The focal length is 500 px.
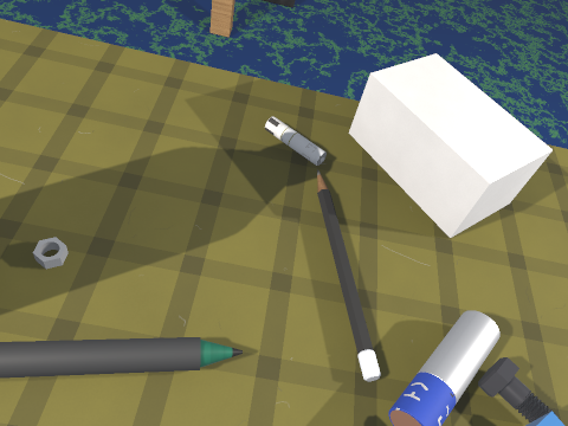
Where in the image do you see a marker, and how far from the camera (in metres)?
[79, 357], 0.210 metres

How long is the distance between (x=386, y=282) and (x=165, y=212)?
12.8cm

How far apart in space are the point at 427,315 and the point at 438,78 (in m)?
0.151

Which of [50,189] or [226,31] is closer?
[50,189]

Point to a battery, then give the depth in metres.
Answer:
[446, 372], 0.226 metres

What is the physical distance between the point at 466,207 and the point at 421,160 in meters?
0.039

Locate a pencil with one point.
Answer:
(348,285)

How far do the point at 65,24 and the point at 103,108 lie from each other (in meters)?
1.276

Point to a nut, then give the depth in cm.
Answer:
(47,246), 25.1 cm

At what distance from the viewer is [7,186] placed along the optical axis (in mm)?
273

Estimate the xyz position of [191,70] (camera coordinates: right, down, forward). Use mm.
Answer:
(-66, -102, 362)

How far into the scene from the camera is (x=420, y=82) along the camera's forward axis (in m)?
0.312

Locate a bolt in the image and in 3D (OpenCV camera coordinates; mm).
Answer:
(512, 389), at (108, 83, 233)

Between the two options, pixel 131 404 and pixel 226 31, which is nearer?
pixel 131 404

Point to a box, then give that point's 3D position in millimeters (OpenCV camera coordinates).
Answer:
(445, 141), at (91, -40, 280)

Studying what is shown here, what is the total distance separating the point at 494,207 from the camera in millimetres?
313

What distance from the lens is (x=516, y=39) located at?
1.829 metres

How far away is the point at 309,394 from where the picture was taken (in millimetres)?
230

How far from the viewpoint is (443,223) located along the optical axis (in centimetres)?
30.4

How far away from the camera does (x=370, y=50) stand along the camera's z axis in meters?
1.607

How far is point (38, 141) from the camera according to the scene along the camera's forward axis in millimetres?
296

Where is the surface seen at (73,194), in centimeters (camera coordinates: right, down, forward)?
(-11.4, -1.0, 27.7)
